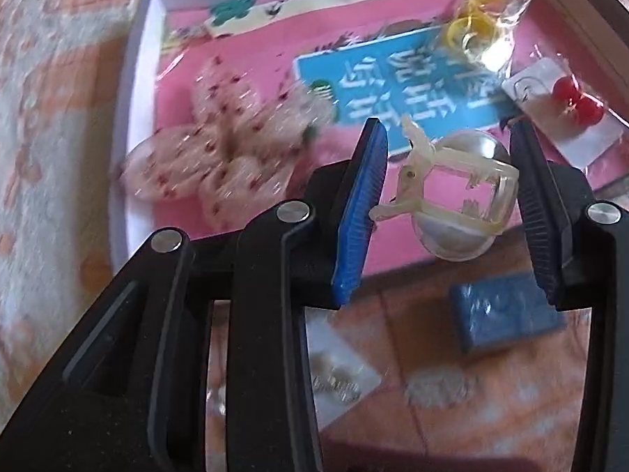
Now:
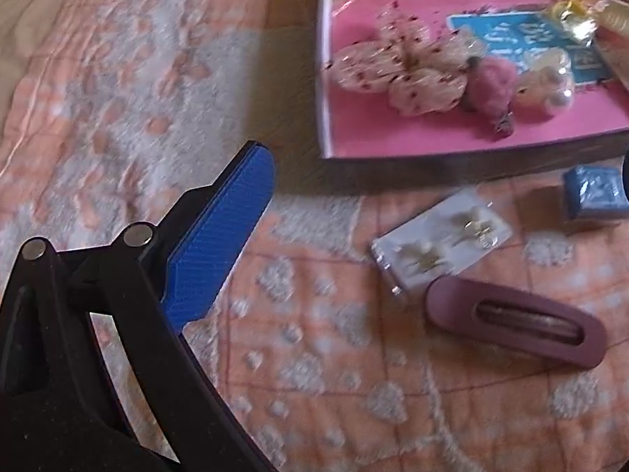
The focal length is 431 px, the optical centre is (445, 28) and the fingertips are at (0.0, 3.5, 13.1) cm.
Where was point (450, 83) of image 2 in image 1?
[266, 183]
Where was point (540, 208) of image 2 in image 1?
[424, 332]
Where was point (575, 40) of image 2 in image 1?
[468, 64]
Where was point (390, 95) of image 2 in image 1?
[201, 201]
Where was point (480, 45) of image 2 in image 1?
[323, 106]
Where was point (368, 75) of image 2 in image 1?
[171, 177]
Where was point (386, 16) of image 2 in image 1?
[205, 80]
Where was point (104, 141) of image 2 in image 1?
out of view
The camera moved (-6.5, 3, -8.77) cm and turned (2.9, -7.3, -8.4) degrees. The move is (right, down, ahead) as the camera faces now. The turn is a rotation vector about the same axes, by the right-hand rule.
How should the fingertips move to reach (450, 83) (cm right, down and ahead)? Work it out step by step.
Same point in image 1: (266, 183)
Lens distortion: too large to triangulate
Depth ≈ 25.6 cm
Right of the camera = (x - centre x) * depth / focal length = (450 - 445) * 25.6 / 431 = 0.3 cm
Down from the camera = (y - centre y) * depth / focal length = (83 - 28) * 25.6 / 431 = 3.3 cm
From the fingertips = (right, down, depth) - fingertips = (0.3, 3.3, 25.6) - (0.0, 3.5, 13.1) = (0.3, -0.2, 12.5) cm
Would the fingertips close on that exact spot? no
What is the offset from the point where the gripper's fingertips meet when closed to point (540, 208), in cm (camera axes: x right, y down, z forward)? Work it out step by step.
Same point in image 1: (424, 332)
Lens distortion: too large to triangulate
Depth ≈ 23.1 cm
Right of the camera ≈ 5.5 cm
Down from the camera ≈ 10.5 cm
From the fingertips = (right, down, depth) - fingertips = (5.5, 10.5, 23.1) - (0.0, 3.5, 13.1) = (5.5, 7.0, 10.0) cm
Would the fingertips close on that exact spot? no
